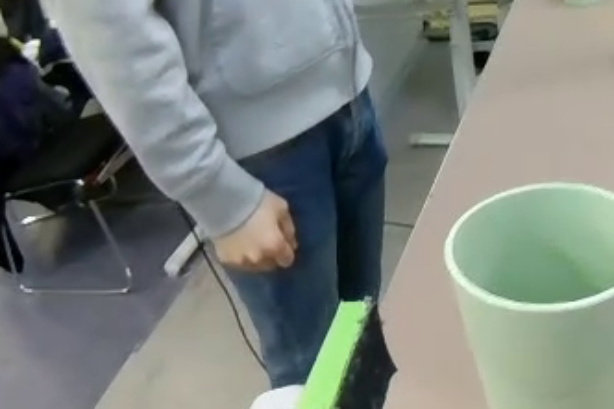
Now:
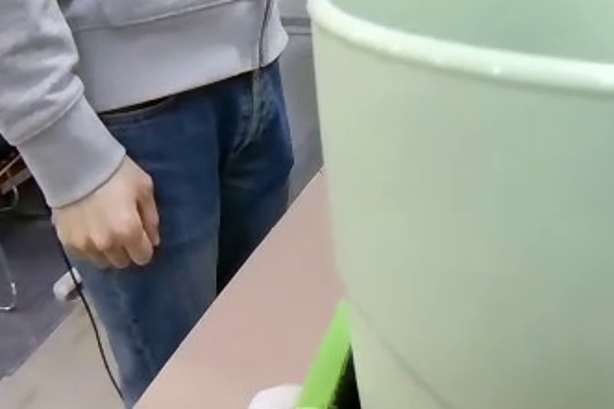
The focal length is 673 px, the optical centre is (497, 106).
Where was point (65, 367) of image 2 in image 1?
[186, 339]
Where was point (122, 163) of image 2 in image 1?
[263, 195]
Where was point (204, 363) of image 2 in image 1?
hidden
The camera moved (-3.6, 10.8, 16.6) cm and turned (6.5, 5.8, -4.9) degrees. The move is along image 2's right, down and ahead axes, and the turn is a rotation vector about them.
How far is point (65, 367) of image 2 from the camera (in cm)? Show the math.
Match in image 1: (186, 339)
Lens distortion: too large to triangulate
Depth ~ 132.3 cm
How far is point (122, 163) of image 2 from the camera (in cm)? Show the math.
Match in image 1: (263, 195)
Lens distortion: too large to triangulate
Depth ~ 51.0 cm
